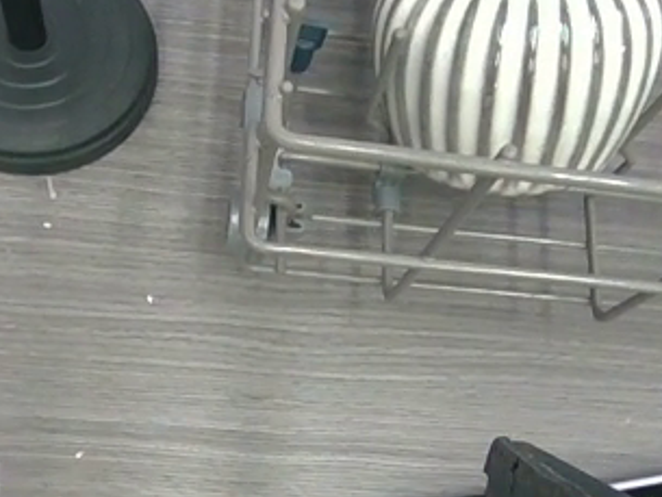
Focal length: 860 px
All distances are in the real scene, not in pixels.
Pixel [237, 415] lies at a distance from pixel [237, 33] of about 184 mm.
Measured from the camera, pixel [491, 287] is 394 mm away.
The z-distance from the camera to pixel [237, 415] is 351 mm.
The picture puts pixel [357, 309] at a depth of 379 mm.
The distance from the camera to pixel [415, 298] is 387 mm.
The distance from the camera to pixel [237, 33] is 418 mm.
Judging by eye, pixel [619, 378] is 391 mm from the camera.
